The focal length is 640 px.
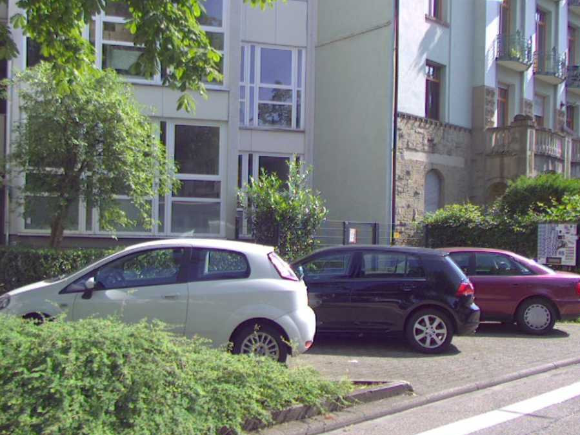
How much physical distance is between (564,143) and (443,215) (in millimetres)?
8250

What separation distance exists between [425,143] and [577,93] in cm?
1171

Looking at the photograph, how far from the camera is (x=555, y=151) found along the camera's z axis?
24796mm

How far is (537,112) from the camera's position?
27.6 m

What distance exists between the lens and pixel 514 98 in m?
26.6

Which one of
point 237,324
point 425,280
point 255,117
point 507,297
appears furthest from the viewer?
point 255,117

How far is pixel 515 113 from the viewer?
87.2 ft

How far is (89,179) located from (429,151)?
42.7 ft

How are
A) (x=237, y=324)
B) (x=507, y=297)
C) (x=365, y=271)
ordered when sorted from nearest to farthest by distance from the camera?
(x=237, y=324) < (x=365, y=271) < (x=507, y=297)

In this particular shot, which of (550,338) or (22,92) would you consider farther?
(22,92)

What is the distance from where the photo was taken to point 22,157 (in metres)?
12.4

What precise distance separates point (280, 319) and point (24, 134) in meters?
7.60

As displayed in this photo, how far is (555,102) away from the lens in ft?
94.7

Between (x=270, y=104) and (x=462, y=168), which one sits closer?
(x=462, y=168)

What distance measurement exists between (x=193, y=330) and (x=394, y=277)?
15.2 ft

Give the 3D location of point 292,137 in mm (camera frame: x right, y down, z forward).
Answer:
(40, -2707, 22910)

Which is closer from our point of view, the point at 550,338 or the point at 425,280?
the point at 425,280

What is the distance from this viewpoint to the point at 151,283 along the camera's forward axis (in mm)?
6994

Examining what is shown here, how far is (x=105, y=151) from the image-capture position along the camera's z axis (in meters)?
13.4

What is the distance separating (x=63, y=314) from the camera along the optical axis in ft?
19.0

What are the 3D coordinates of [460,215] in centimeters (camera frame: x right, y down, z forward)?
(502, -4, 1991)

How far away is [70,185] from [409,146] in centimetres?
1275

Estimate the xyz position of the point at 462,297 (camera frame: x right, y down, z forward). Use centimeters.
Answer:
(232, 107, 911)
